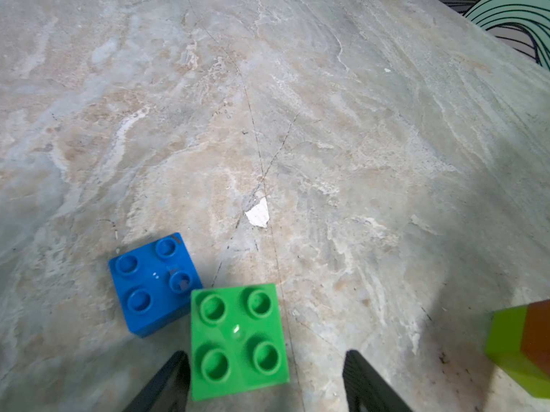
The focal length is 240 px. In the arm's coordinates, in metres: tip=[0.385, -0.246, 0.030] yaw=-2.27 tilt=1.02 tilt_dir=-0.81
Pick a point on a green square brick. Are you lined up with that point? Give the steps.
Green square brick: pixel (238, 343)
Spot straight below the gripper: (266, 356)
Gap right in the image: about -0.013 m
Gap up in the image: about 0.003 m
Image right, in the arm's axes = (cos(yaw), sin(yaw)) = (cos(-2.27), sin(-2.27)) = (-0.644, -0.765)
Image up, in the arm's axes = (-sin(yaw), cos(yaw)) = (0.765, -0.644)
Move = gap right * image right + gap up * image up = -0.013 * (-0.644, -0.765) + 0.003 * (0.765, -0.644) = (0.011, 0.008) m
New position = tip + move = (0.385, -0.246) + (0.011, 0.008) = (0.396, -0.238) m
Distance to move = sqrt(0.011^2 + 0.008^2) = 0.014 m
Lined up (within 0.02 m)? 0.014 < 0.02, so yes
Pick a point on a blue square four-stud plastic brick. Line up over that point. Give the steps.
Blue square four-stud plastic brick: pixel (157, 280)
Spot straight below the gripper: (266, 356)
Gap right in the image: about -0.047 m
Gap up in the image: about 0.027 m
Image right, in the arm's axes = (cos(yaw), sin(yaw)) = (cos(-2.27), sin(-2.27)) = (-0.644, -0.765)
Image up, in the arm's axes = (-sin(yaw), cos(yaw)) = (0.765, -0.644)
Move = gap right * image right + gap up * image up = -0.047 * (-0.644, -0.765) + 0.027 * (0.765, -0.644) = (0.051, 0.019) m
New position = tip + move = (0.385, -0.246) + (0.051, 0.019) = (0.436, -0.227) m
Distance to move = sqrt(0.051^2 + 0.019^2) = 0.054 m
Lined up already (within 0.02 m)? 0.054 >= 0.02, so no
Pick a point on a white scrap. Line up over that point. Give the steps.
White scrap: pixel (257, 214)
Spot straight below the gripper: (266, 356)
Gap right in the image: about -0.001 m
Gap up in the image: about 0.076 m
Image right, in the arm's axes = (cos(yaw), sin(yaw)) = (cos(-2.27), sin(-2.27)) = (-0.644, -0.765)
Image up, in the arm's axes = (-sin(yaw), cos(yaw)) = (0.765, -0.644)
Move = gap right * image right + gap up * image up = -0.001 * (-0.644, -0.765) + 0.076 * (0.765, -0.644) = (0.059, -0.048) m
New position = tip + move = (0.385, -0.246) + (0.059, -0.048) = (0.444, -0.294) m
Distance to move = sqrt(0.059^2 + (-0.048)^2) = 0.076 m
Lined up already (within 0.02 m)? 0.076 >= 0.02, so no
